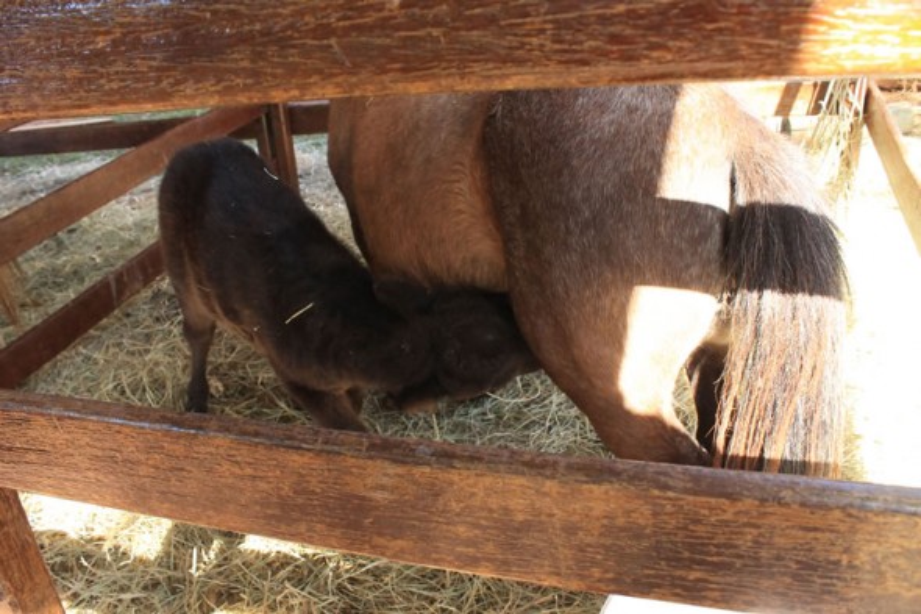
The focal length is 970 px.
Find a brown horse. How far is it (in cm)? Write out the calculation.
Pixel: (620, 255)
Opposite edges: (339, 100), (835, 372)
Size in the image = sqrt((835 - 339)**2 + (372 - 100)**2) = 566 px
True size ~ 95.0 cm
Depth = focal length * true size / size in the image = 970 * 95.0 / 566 = 162.8 cm
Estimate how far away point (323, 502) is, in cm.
122.5
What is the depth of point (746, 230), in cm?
159.7
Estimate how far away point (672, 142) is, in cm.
160.0
